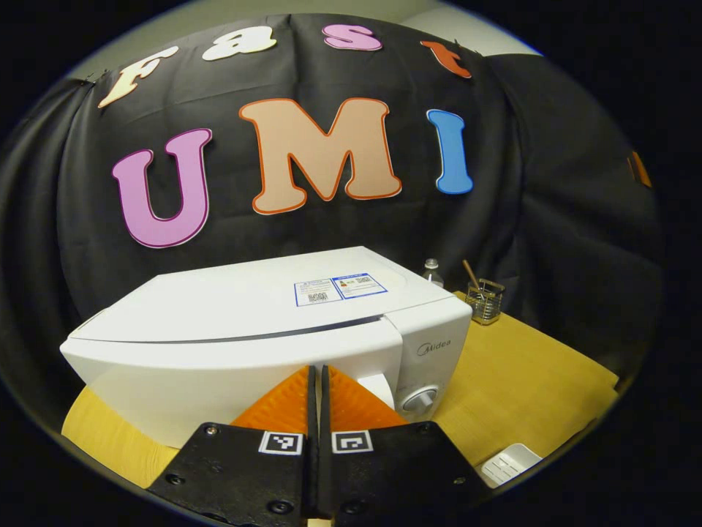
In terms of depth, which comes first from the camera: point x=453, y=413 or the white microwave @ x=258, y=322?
The white microwave @ x=258, y=322.
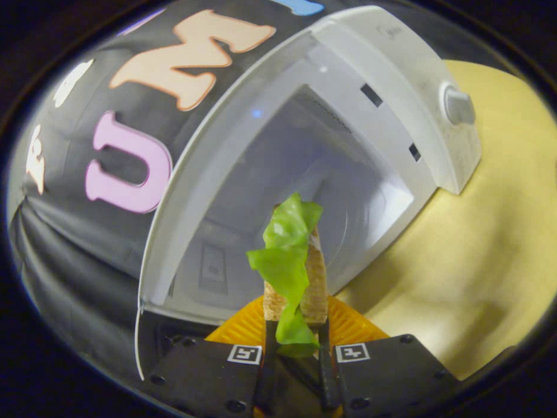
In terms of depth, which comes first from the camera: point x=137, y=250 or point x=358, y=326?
Point x=358, y=326.
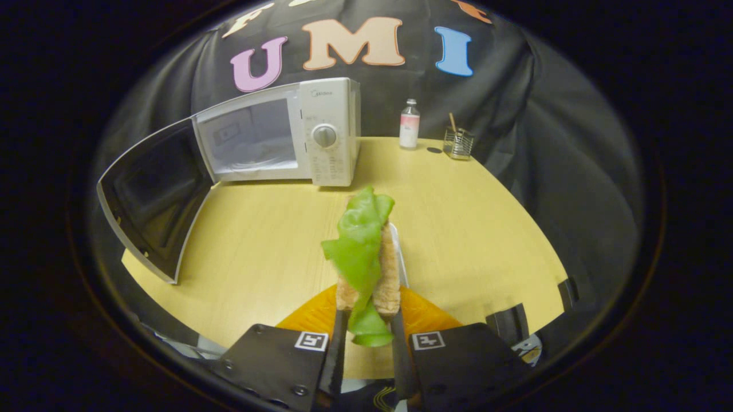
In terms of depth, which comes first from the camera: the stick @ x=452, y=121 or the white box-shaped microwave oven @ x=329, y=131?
The white box-shaped microwave oven.
